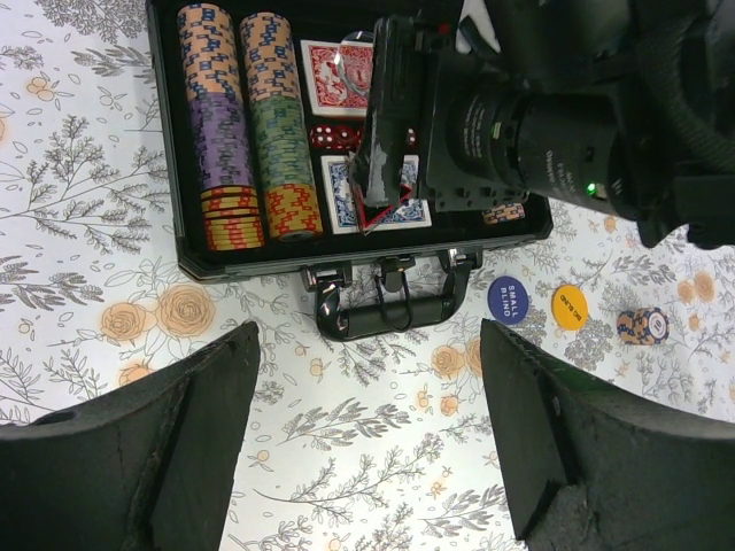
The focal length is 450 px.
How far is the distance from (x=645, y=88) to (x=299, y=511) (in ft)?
1.104

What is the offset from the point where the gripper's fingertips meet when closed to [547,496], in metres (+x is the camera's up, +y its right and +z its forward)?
(-0.026, 0.038, -0.057)

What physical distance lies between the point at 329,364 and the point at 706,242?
0.272 meters

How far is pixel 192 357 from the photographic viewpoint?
0.365 feet

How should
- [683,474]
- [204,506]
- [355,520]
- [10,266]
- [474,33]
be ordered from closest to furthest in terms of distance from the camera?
[683,474] → [204,506] → [474,33] → [10,266] → [355,520]

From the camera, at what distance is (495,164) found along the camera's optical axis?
21.2 centimetres

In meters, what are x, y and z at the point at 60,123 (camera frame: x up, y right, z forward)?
(0.108, -0.221, 0.313)

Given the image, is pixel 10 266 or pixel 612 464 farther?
pixel 10 266

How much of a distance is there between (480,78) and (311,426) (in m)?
0.269

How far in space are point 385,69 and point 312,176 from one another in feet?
0.417

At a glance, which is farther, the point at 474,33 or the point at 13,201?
the point at 13,201

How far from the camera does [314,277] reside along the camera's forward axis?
1.061 ft

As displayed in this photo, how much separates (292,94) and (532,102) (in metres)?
0.204

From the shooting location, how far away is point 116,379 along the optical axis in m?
0.302

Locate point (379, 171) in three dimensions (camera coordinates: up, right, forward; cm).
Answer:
(6.0, 0.3, 25.6)

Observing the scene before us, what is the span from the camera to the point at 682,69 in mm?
135

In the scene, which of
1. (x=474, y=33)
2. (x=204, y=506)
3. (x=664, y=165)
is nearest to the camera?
(x=204, y=506)

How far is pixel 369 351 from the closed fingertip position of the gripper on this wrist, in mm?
232

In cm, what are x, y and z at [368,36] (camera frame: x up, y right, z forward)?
(20.9, -0.6, 38.8)

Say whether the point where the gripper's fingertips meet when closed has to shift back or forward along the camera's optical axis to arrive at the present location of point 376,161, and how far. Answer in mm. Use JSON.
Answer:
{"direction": "forward", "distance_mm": 104}

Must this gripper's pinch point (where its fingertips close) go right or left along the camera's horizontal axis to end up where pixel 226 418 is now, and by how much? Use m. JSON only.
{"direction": "left", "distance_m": 0.036}

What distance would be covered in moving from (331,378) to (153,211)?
7.26 inches

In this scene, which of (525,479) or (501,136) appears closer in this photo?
(525,479)

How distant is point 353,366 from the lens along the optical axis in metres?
0.370

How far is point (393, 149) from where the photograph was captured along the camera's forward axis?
0.255 m

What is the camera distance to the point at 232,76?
323 mm

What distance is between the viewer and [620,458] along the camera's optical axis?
6.5cm
